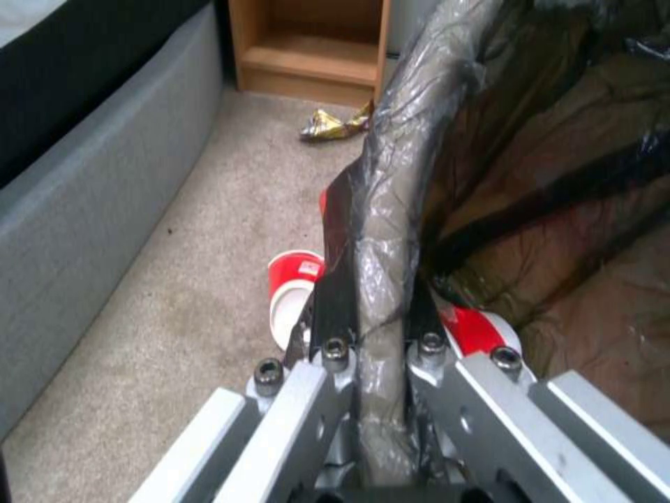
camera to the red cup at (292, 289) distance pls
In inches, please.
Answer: 18.5 in
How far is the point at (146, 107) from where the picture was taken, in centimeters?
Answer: 56.0 cm
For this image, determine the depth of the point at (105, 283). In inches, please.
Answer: 20.7 in
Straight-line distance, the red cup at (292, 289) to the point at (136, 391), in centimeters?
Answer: 23.7 cm
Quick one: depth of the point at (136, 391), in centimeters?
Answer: 46.4 cm
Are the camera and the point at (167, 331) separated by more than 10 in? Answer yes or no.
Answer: yes
